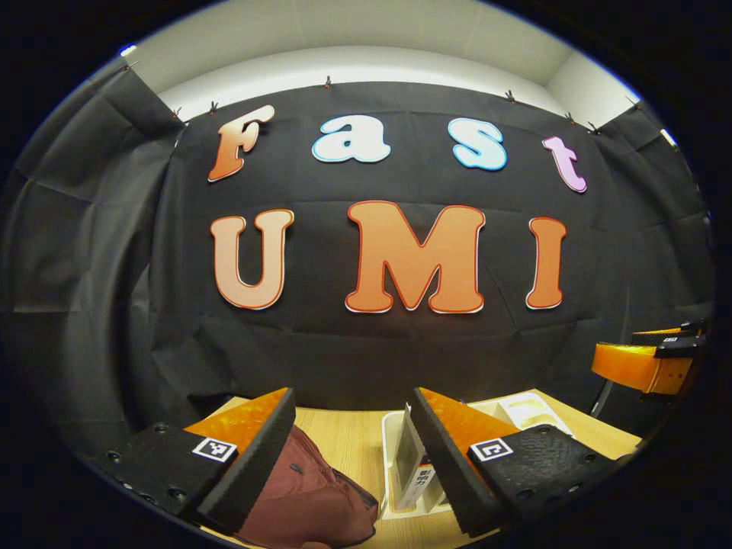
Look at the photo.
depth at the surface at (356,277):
25.5 inches
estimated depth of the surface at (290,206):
25.7 inches
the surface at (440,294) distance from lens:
24.9 inches
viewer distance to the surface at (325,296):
25.7 inches
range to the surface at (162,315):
24.6 inches
